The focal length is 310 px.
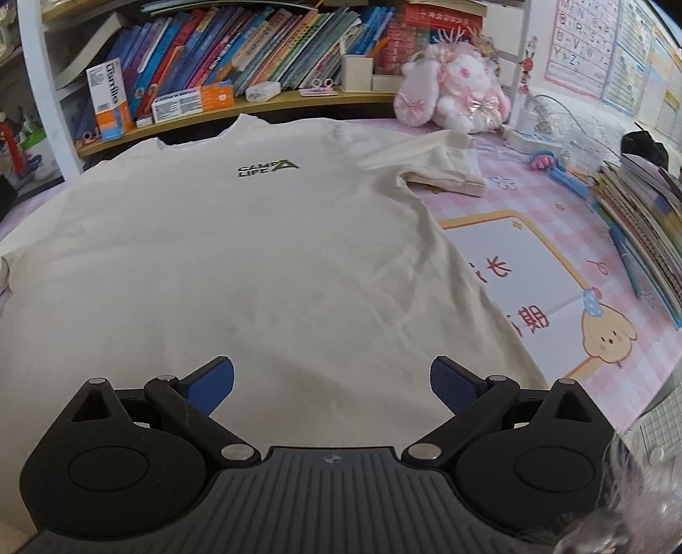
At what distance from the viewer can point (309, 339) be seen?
0.740 feet

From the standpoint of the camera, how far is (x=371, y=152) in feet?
1.383

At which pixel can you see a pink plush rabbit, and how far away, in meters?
(452, 98), 0.452 meters

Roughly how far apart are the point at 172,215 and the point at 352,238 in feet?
0.672

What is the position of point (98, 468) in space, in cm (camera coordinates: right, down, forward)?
(-4.5, 3.6, 4.2)

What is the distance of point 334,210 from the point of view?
32.6cm

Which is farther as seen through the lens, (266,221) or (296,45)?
(296,45)

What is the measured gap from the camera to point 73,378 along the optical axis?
18.9 centimetres

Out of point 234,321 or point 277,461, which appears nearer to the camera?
point 277,461

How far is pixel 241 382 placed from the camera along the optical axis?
0.202 meters

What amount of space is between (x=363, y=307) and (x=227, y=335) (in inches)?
4.15

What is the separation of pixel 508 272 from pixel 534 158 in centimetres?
31.9

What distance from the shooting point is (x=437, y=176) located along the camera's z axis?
1.122 ft

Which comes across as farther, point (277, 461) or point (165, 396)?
point (165, 396)

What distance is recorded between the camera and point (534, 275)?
0.899ft

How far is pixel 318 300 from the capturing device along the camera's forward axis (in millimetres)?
249

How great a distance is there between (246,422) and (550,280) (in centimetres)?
30.8

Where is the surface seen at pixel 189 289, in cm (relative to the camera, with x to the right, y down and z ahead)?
(-12.0, 0.5, 25.4)

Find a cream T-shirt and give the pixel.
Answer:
(256, 256)
